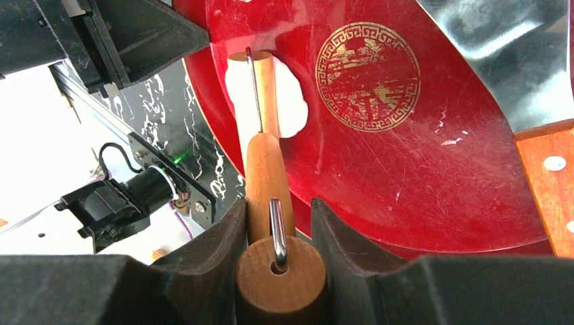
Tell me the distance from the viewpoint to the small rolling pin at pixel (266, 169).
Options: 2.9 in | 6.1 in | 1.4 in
6.1 in
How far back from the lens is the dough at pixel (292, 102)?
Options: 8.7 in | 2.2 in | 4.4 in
8.7 in
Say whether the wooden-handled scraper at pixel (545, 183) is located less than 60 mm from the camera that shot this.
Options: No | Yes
No
